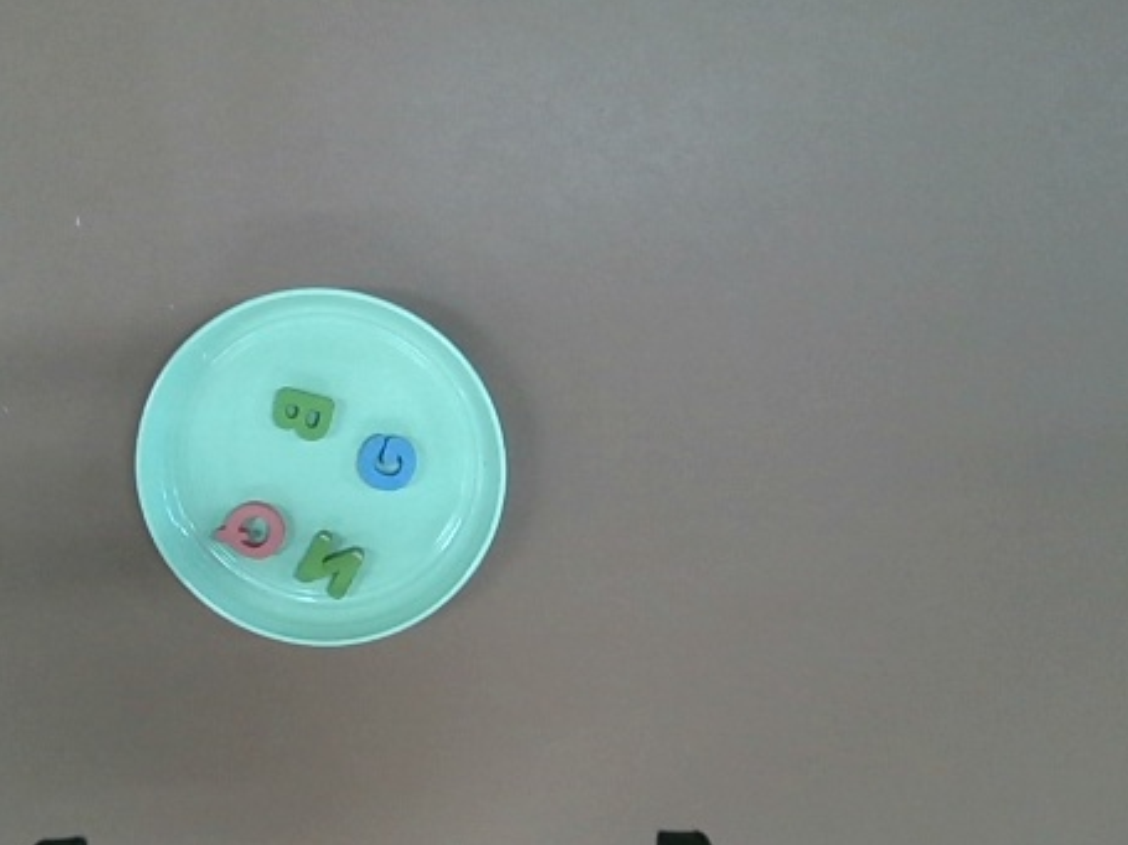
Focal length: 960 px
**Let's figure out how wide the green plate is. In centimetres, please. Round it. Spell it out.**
twenty centimetres

